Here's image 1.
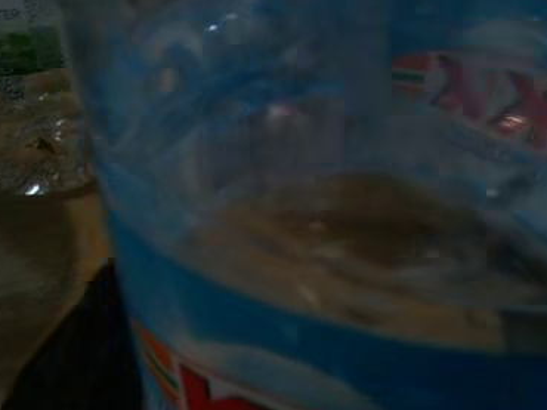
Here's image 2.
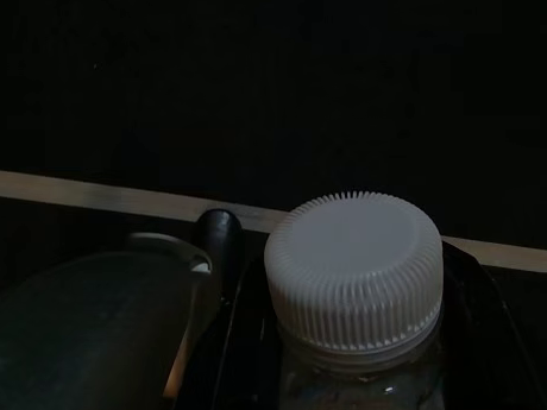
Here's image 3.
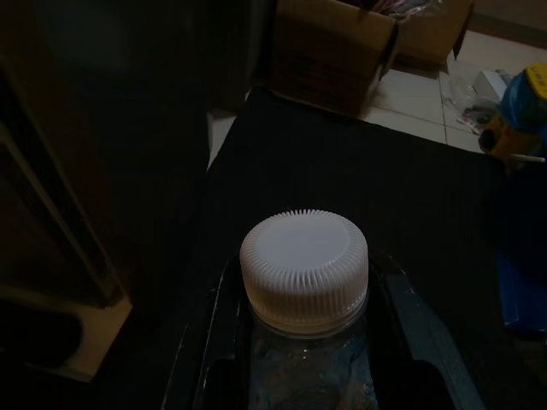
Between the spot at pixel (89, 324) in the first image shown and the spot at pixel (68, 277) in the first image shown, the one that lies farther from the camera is the spot at pixel (68, 277) in the first image shown.
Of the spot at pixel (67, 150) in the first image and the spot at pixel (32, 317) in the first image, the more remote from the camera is the spot at pixel (67, 150) in the first image.
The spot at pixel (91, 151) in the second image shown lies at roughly 0.62 m from the camera.
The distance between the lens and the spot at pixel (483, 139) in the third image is 1.17 m.
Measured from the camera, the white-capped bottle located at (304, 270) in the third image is 0.07 m away.
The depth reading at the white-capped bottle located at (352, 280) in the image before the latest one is 0.07 m.
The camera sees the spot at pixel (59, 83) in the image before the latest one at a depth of 0.62 m.
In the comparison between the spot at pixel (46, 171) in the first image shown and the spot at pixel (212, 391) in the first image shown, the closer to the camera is the spot at pixel (212, 391) in the first image shown.
